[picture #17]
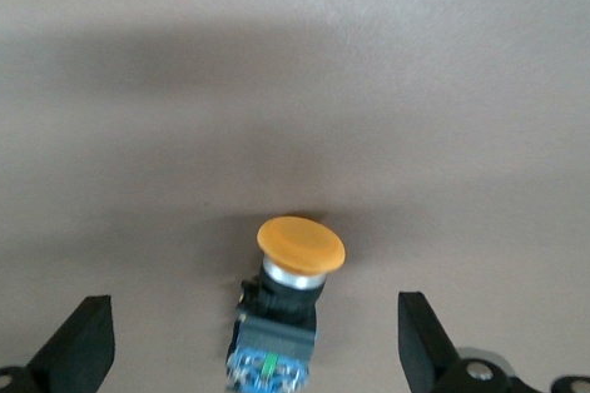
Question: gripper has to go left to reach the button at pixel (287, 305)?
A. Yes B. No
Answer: B. No

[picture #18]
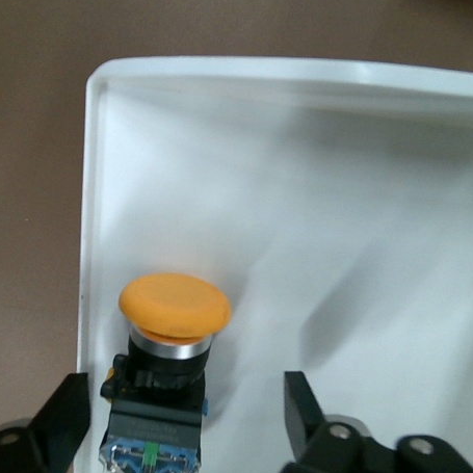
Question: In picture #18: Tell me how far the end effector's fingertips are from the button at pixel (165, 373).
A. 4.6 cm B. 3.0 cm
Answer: B. 3.0 cm

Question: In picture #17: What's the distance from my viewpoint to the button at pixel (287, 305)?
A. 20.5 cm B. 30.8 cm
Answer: A. 20.5 cm

